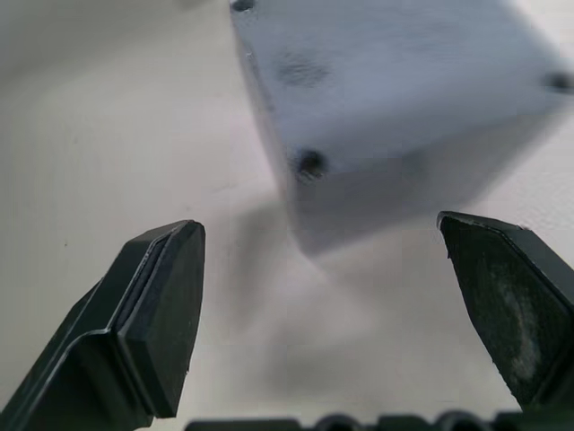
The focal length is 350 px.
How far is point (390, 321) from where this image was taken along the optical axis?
121 mm

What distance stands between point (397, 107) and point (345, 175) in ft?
0.071

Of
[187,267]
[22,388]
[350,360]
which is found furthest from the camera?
[350,360]

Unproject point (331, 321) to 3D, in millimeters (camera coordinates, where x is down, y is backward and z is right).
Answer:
(38, -125, 15)

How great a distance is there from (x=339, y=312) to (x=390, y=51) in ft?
0.282

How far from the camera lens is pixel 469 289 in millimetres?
88

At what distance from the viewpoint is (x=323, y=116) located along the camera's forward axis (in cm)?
8.9

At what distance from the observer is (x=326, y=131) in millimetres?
86

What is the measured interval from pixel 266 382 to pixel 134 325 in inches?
2.83

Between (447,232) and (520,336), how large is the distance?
1.33 inches

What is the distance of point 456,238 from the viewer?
9.3cm

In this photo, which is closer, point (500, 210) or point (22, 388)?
point (22, 388)

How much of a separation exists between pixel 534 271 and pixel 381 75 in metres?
0.059

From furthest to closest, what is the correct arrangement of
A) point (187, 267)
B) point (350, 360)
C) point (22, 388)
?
point (350, 360) > point (187, 267) > point (22, 388)

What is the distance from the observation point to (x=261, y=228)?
14.2 cm

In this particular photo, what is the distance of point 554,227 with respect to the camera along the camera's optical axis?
5.17 inches

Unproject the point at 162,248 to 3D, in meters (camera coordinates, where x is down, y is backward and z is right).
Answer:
(0.007, -0.072, -0.026)

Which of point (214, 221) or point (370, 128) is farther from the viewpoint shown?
point (214, 221)

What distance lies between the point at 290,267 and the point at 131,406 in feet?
0.259

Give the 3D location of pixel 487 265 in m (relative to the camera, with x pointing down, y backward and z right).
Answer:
(0.012, -0.080, 0.045)

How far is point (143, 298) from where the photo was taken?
0.062 m

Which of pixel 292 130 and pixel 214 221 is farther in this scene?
pixel 214 221

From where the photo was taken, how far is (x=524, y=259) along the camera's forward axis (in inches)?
2.66
